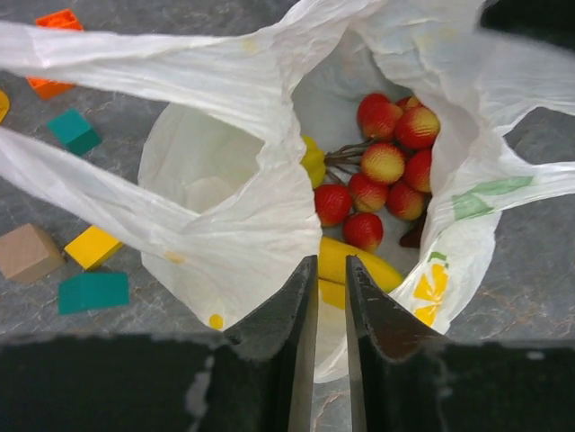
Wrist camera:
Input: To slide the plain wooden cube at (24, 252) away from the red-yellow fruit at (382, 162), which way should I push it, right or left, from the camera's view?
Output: left
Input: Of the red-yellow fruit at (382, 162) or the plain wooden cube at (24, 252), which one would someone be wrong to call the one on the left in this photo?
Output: the red-yellow fruit
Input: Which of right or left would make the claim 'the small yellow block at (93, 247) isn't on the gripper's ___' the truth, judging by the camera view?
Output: right
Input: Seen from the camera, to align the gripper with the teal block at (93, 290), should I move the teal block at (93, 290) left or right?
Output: right
